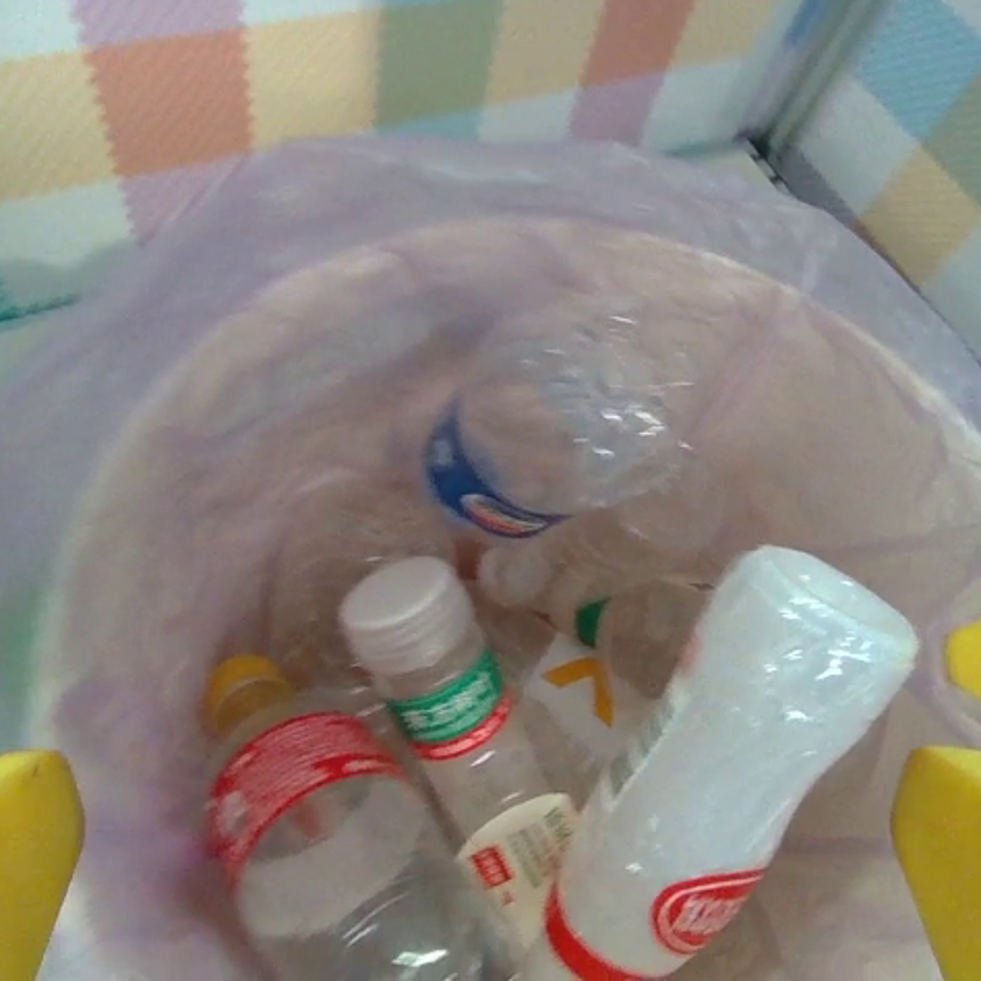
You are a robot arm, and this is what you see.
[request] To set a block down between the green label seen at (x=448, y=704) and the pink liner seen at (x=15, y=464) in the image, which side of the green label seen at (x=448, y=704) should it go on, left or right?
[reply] left
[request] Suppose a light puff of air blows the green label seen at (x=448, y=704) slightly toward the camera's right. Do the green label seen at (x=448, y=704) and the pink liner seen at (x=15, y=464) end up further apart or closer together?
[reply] further apart
